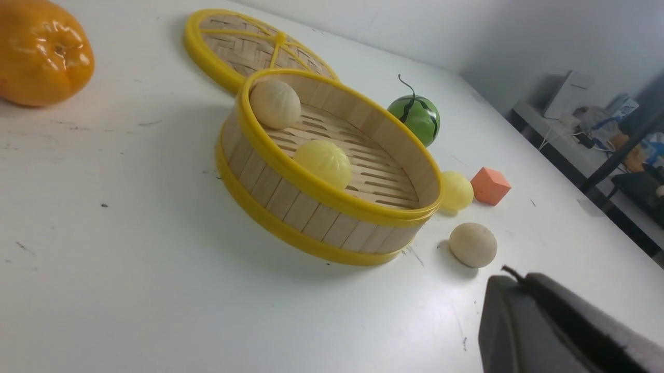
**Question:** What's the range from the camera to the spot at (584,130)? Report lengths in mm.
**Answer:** It's roughly 1534 millimetres from the lens.

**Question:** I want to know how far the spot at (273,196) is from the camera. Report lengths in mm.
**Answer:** I'd estimate 376 millimetres.

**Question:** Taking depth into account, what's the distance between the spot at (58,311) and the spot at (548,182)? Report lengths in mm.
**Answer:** Just about 825 millimetres.

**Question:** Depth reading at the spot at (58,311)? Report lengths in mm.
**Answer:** Estimated at 259 millimetres.

